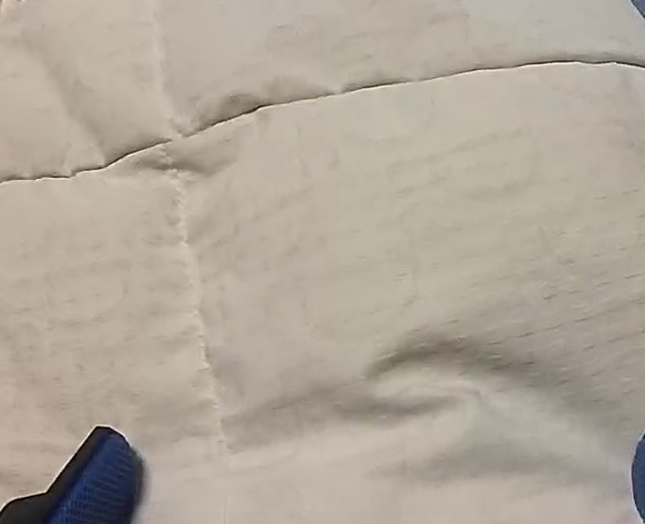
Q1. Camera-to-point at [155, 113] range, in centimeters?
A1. 14.4

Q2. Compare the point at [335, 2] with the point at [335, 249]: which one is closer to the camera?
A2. point at [335, 249]

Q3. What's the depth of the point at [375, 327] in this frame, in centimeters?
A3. 10.9

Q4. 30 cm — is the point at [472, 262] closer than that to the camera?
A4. yep

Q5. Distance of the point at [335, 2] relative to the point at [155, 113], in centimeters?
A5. 5.3

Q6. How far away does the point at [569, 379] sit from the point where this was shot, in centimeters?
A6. 9.7

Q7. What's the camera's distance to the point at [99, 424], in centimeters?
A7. 11.4

